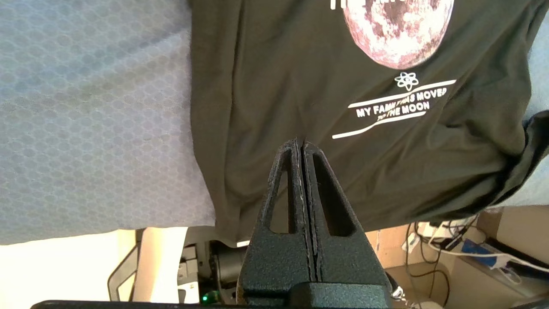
How far is pixel (343, 132) from me, looking through this camera?
1) 25 cm 2) 10 cm 3) 16 cm

1

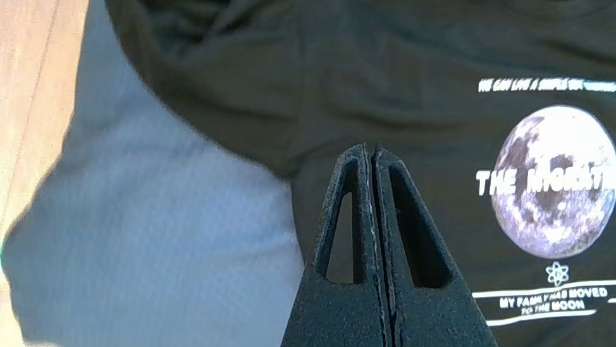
How far is pixel (510, 273) from me, looking through this camera?
1) 69 cm 2) 99 cm 3) 48 cm 4) 34 cm

4

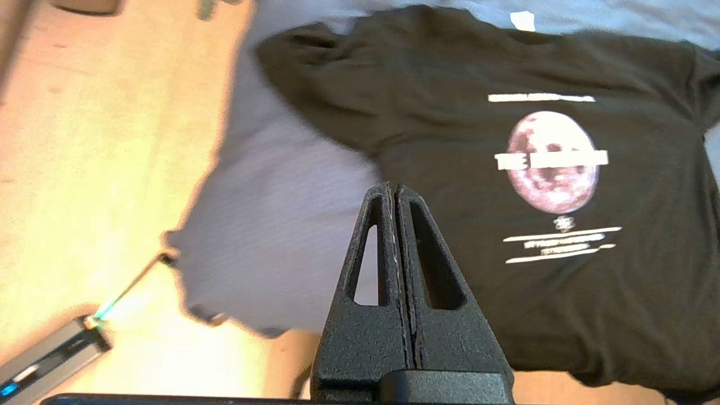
How far is pixel (242, 352) from me, looking through this camera?
1) 97 cm 2) 208 cm 3) 305 cm 4) 142 cm

1

